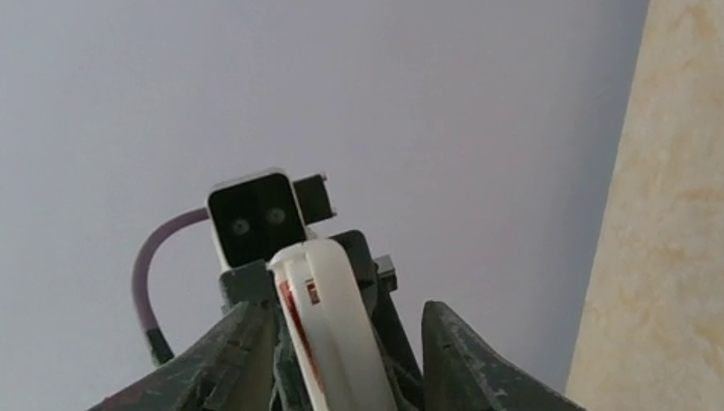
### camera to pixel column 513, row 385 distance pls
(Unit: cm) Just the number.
9.4

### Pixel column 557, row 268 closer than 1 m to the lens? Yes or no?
yes

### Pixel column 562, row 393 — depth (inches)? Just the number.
29.3

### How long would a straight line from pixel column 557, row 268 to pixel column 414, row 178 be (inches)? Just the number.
7.6

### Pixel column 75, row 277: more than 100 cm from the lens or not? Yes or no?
no

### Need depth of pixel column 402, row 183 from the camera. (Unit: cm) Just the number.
72.5

